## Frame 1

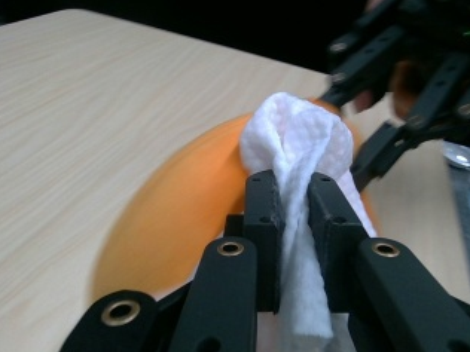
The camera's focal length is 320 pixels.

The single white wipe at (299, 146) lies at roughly 4.4 in from the camera.
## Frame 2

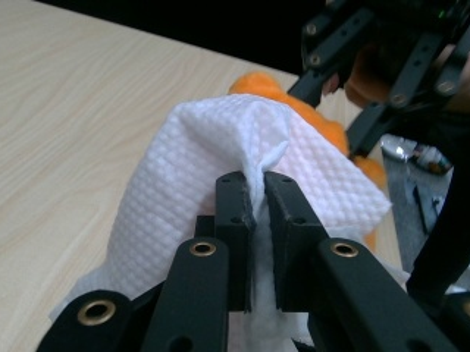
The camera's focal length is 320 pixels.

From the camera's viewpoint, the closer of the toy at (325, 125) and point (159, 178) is point (159, 178).
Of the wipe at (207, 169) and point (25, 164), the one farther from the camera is point (25, 164).
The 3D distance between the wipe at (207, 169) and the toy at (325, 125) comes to 2.5 in.
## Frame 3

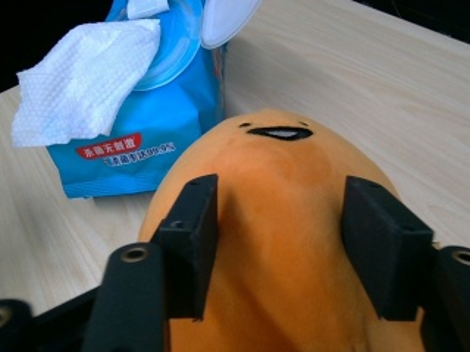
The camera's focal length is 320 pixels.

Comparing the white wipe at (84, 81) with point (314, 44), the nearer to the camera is the white wipe at (84, 81).
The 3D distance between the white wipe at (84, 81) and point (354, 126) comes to 7.9 in.
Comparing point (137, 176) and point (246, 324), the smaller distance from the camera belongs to point (246, 324).
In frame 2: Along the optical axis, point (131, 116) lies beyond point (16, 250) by 5.0 in.
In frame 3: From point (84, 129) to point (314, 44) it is 9.6 in.
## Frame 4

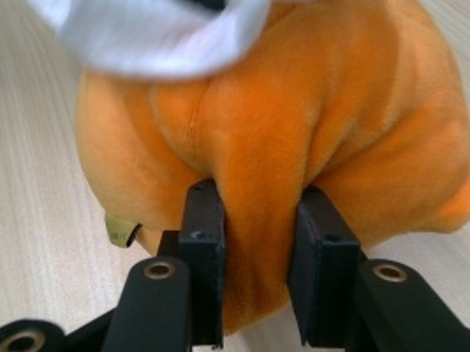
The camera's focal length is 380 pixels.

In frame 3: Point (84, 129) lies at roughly 7.8 in from the camera.
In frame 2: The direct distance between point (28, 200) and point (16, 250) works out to 1.7 in.
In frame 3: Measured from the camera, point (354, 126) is 9.9 in away.
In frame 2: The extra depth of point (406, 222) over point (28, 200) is 42.4 in.
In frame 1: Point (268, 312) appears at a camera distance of 3.0 in.
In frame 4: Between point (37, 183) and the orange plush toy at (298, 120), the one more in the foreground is the orange plush toy at (298, 120).
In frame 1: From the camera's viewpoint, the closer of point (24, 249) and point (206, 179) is point (206, 179).
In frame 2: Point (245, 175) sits 3.9 in from the camera.
